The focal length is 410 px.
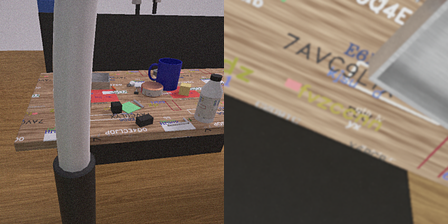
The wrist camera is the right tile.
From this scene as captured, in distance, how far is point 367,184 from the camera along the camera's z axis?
2.771 feet

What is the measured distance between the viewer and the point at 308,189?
0.763 metres

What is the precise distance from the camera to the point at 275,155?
0.777 meters

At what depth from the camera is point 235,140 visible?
754 millimetres

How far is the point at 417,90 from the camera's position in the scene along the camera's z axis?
43.4 cm

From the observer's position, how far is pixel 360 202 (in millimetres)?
805
